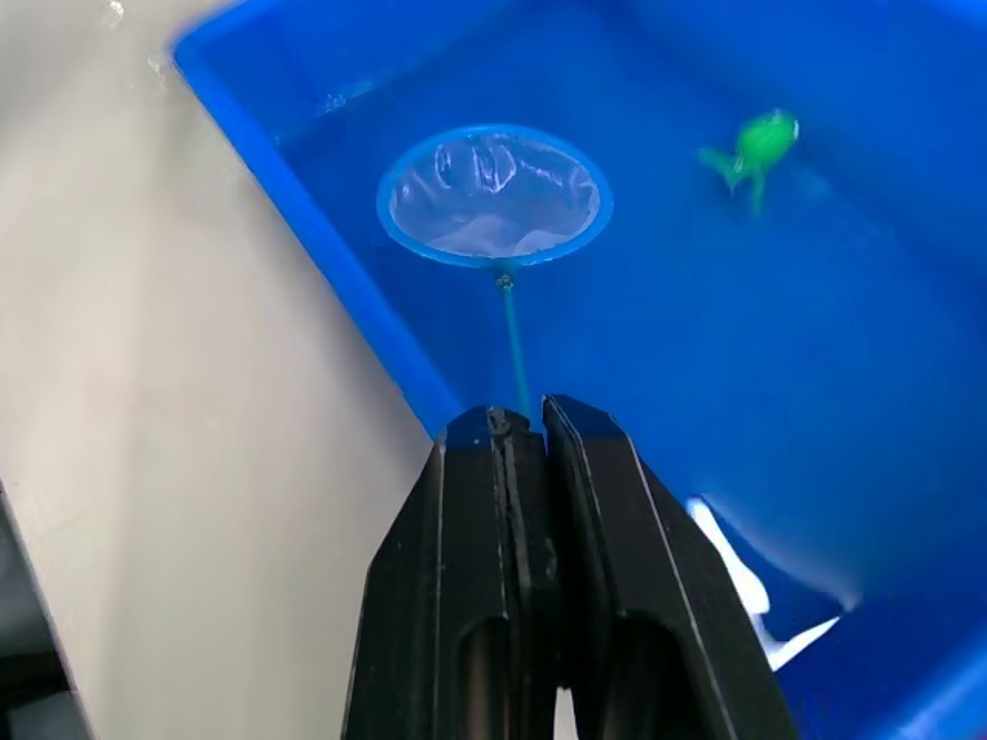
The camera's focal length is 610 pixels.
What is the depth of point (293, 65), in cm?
25.5
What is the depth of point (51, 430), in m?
0.26
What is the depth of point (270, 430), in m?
0.24
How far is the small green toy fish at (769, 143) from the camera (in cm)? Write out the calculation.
Actual size ~ 3.3 cm
Endpoints: (727, 184), (795, 119)
Size in the image = sqrt((795 - 727)**2 + (184 - 119)**2) = 94 px
Distance from the camera = focal length * actual size / size in the image = 610 * 3.3 / 94 = 21.4 cm
